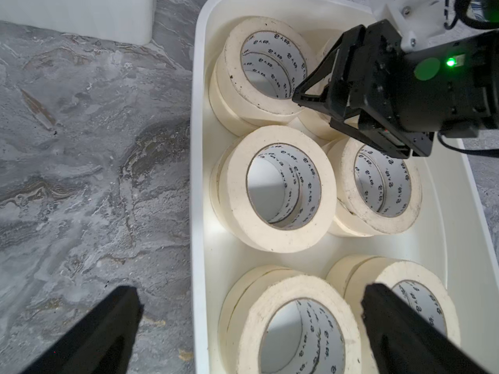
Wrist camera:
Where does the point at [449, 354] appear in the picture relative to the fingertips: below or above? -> The point at [449, 354] appears below the fingertips in the picture.
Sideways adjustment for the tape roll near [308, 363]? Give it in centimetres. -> Something like 5.6 centimetres to the right.
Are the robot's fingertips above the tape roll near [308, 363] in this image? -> Yes.
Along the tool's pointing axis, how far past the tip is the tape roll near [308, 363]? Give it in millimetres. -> Roughly 81 millimetres.
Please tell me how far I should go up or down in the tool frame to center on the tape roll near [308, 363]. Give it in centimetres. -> It's 20.4 centimetres down.
